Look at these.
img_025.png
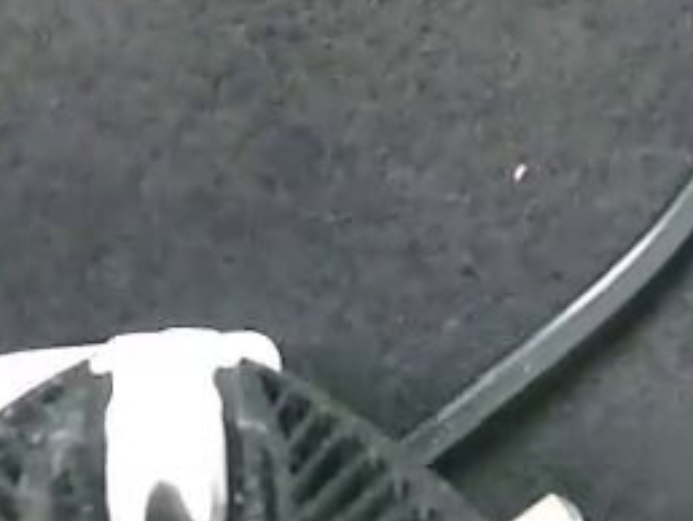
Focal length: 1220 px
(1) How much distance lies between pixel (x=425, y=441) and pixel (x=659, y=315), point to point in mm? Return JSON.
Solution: {"result_mm": 35}
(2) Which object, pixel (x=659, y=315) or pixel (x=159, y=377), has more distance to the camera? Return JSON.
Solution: {"result": "pixel (x=659, y=315)"}
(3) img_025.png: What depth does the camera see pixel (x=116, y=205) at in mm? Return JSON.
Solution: {"result_mm": 162}
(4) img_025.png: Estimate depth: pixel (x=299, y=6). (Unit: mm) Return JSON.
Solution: {"result_mm": 166}
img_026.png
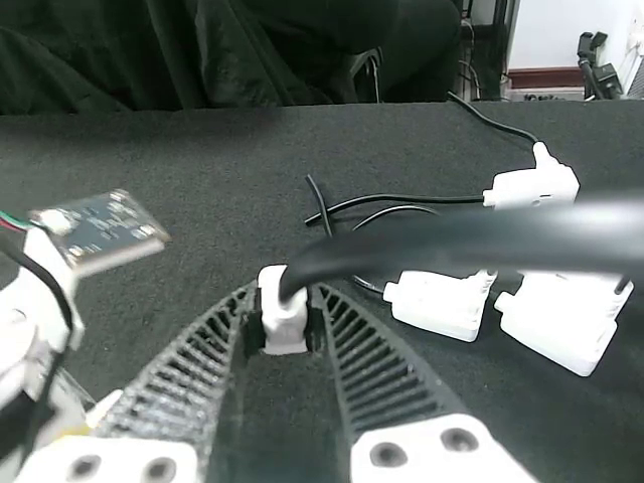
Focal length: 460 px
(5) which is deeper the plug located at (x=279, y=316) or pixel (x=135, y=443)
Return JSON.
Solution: {"result": "plug located at (x=279, y=316)"}
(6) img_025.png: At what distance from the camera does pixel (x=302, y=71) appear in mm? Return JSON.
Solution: {"result_mm": 165}
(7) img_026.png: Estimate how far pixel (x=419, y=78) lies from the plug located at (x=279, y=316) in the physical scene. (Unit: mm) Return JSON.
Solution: {"result_mm": 782}
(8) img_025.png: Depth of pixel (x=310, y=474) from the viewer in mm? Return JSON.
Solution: {"result_mm": 111}
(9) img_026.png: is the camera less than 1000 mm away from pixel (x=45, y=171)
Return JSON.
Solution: {"result": true}
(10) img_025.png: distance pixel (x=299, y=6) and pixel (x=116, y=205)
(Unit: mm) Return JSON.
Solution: {"result_mm": 37}
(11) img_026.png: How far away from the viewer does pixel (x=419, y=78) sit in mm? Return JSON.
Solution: {"result_mm": 813}
